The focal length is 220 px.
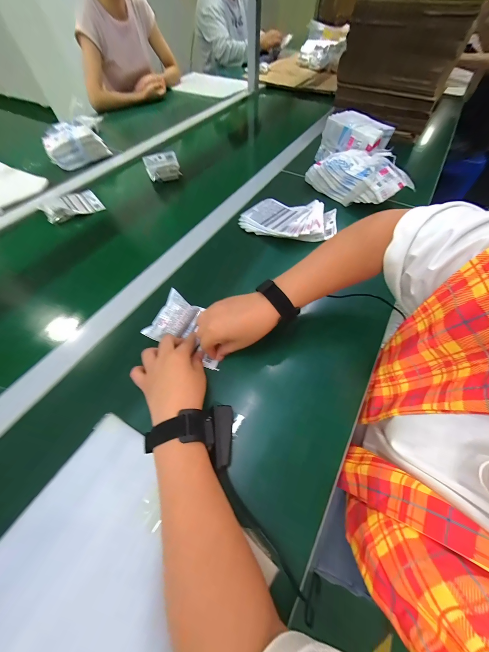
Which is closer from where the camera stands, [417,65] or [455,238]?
[455,238]

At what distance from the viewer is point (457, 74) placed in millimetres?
1014

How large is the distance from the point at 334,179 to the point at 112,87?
45.13 inches

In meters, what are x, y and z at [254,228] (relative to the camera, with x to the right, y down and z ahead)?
(0.022, -0.222, 0.504)

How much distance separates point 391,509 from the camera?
204 millimetres

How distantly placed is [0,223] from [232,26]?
1.754 m

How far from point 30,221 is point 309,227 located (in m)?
0.672

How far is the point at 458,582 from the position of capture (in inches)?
5.43

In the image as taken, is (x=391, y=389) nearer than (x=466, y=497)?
No

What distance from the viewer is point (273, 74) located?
1.098 m

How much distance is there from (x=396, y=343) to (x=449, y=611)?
244 millimetres

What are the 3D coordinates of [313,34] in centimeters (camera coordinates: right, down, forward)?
(41.3, -175.5, 133.8)

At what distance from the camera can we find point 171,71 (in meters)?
1.079

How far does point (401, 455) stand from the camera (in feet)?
0.757

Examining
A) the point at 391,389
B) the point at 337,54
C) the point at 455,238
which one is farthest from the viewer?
the point at 337,54

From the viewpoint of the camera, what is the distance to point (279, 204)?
53.6cm

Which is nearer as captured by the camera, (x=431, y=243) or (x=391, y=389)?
(x=431, y=243)

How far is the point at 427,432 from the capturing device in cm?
21.6

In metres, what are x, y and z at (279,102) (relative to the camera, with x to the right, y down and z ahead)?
(0.173, -1.106, 1.100)

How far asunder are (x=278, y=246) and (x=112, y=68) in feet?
3.809

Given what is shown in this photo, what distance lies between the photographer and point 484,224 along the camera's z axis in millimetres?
214

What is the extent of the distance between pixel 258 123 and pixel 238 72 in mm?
473

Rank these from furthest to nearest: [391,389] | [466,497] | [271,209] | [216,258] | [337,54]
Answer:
[337,54] > [216,258] > [271,209] > [391,389] > [466,497]
